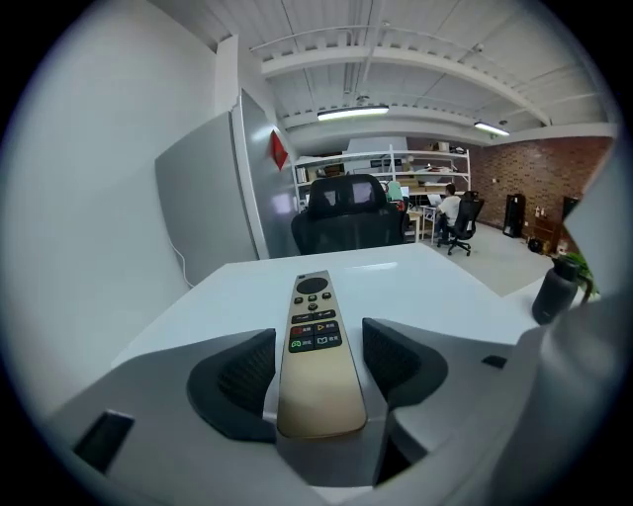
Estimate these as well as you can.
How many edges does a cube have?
12 edges
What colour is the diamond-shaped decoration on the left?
The diamond-shaped decoration is red.
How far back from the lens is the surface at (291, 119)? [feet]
7.7 feet.
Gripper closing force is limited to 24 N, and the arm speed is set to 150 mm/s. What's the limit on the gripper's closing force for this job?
The gripper's closing force is limited to 24 N.
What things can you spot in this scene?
Remote control, gripper, white table, office chairs, dark bottle, shelving, ceiling lights, seated person
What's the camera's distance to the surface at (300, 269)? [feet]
0.8 feet.
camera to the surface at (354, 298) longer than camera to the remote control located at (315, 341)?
Yes.
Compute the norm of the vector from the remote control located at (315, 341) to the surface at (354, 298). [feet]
0.3 feet.
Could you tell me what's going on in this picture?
A gripper holds a remote control over a white table in an office-like room, with an empty chair opposite and a person sitting in the background.
